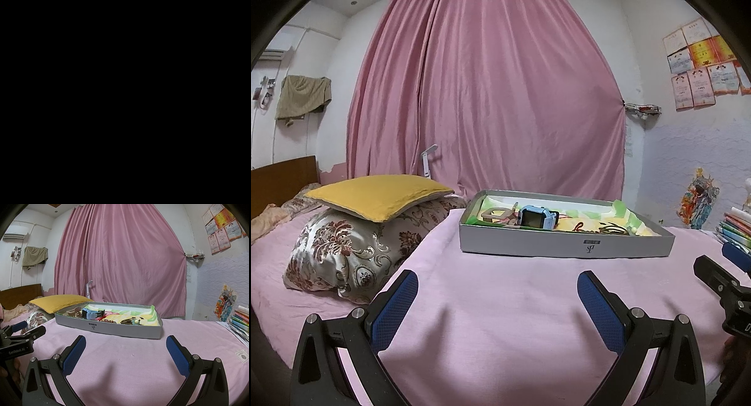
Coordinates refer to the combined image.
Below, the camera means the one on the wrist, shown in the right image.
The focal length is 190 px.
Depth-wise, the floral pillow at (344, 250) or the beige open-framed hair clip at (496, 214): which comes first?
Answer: beige open-framed hair clip
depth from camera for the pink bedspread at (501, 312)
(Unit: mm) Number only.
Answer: 144
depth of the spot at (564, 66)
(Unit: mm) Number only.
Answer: 1043
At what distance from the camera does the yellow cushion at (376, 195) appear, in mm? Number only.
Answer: 473
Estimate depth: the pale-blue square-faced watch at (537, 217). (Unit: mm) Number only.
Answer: 281
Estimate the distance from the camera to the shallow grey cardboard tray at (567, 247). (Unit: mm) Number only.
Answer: 225
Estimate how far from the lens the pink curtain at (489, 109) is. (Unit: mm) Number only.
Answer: 1250
